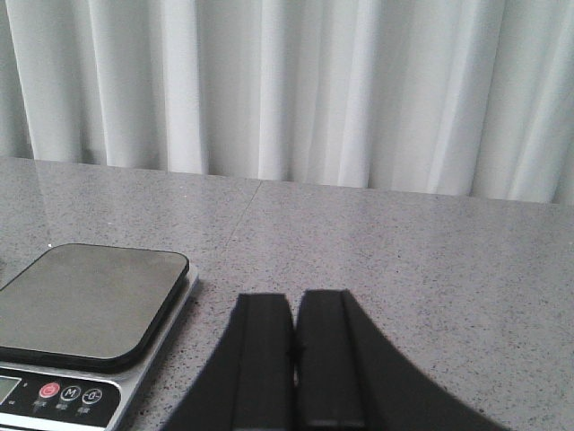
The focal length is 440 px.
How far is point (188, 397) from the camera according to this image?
0.238ft

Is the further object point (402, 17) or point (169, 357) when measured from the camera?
point (402, 17)

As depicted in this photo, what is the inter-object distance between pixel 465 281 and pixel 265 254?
0.214 m

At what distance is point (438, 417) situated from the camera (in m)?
0.065

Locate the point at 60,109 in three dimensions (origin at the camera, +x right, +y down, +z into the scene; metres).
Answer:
(-0.370, -0.157, 0.737)

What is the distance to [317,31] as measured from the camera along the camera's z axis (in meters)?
0.641

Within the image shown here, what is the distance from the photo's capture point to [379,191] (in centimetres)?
69.2

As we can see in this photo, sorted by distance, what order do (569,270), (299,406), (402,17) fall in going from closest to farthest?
(299,406) → (569,270) → (402,17)

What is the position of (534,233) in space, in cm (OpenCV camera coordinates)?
(32.5, 3.6, 57.9)

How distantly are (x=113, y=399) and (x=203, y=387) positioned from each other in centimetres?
24.9

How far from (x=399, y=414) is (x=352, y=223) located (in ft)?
1.714

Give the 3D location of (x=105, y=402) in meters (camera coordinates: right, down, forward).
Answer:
(-0.113, 0.125, 0.282)

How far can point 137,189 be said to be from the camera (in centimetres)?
65.8

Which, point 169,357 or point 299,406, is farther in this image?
point 169,357

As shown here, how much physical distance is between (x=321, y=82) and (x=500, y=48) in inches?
10.06

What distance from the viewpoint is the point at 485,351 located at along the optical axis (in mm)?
370

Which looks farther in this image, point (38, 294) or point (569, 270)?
point (569, 270)

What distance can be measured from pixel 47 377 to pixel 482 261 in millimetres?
439

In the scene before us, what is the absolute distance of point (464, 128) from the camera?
0.660m

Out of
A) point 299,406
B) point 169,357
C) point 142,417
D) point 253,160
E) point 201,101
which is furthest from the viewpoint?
point 253,160

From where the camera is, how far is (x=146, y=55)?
2.292 feet

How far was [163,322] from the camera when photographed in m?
0.353

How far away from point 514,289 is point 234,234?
12.29 inches
